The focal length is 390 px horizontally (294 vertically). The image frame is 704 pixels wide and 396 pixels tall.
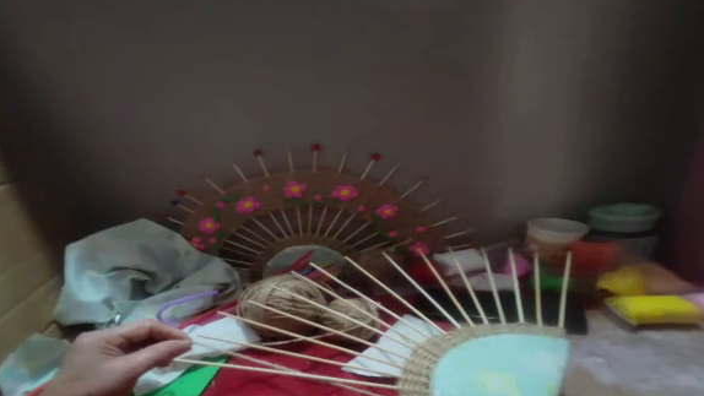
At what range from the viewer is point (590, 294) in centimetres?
43.8

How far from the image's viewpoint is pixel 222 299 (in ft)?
1.463

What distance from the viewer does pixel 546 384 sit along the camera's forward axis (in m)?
0.234

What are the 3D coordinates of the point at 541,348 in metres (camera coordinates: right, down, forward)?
(0.131, 0.139, 0.268)

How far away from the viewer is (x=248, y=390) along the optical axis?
30.3cm

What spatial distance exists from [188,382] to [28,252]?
27.8 centimetres

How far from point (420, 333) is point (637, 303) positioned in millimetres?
208

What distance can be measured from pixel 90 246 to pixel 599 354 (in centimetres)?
55.3

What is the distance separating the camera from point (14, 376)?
11.23 inches

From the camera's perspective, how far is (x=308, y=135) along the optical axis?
51.4 centimetres

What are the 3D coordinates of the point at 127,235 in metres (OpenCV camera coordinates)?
(-0.292, 0.059, 0.472)

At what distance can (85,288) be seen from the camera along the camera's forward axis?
0.397m

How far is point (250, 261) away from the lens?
0.530 meters

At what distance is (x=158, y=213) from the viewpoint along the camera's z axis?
512 mm

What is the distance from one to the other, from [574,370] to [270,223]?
387mm

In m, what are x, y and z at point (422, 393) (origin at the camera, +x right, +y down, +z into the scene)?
(0.047, 0.164, 0.228)

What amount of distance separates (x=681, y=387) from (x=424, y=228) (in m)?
0.321

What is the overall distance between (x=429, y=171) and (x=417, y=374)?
1.160ft
